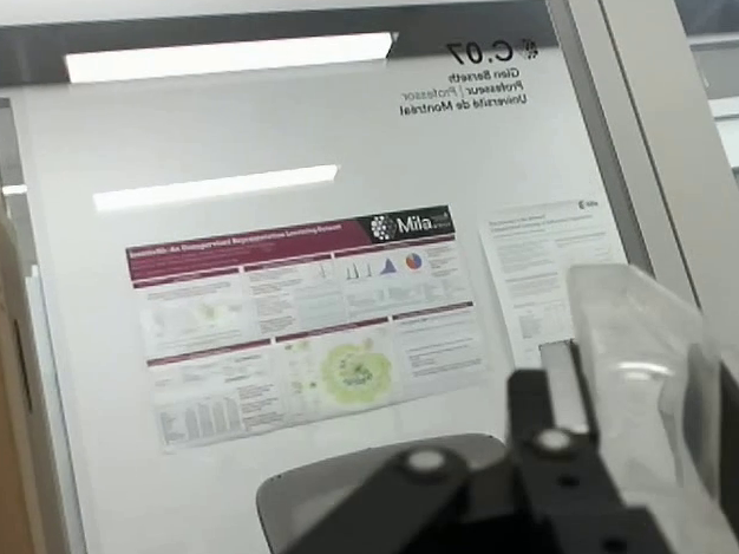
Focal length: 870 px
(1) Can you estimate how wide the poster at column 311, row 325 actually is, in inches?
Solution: I'd say 18.8 in.
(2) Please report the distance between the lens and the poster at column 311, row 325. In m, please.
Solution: I'd estimate 2.128 m.
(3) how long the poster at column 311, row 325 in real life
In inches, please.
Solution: It comes to about 31.5 in.
